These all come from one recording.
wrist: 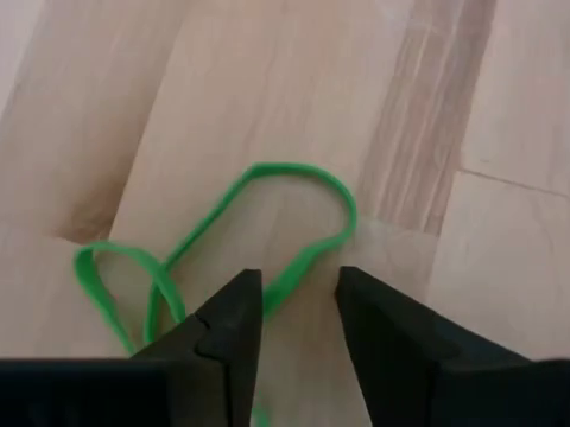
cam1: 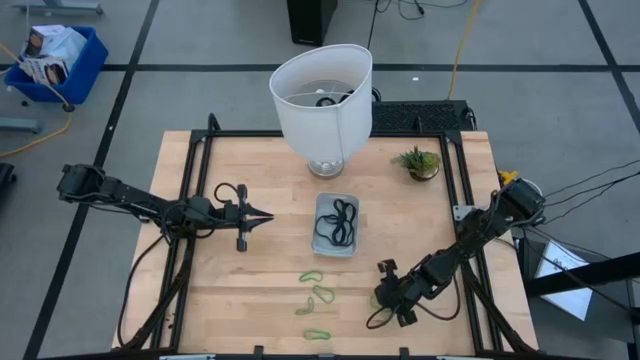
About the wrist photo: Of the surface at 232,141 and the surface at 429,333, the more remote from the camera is the surface at 232,141.
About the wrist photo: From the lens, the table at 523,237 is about 11 cm away.
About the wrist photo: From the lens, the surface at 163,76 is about 12 cm away.
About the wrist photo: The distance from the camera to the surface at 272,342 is 11 cm.
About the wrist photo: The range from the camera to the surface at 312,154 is 12 cm.
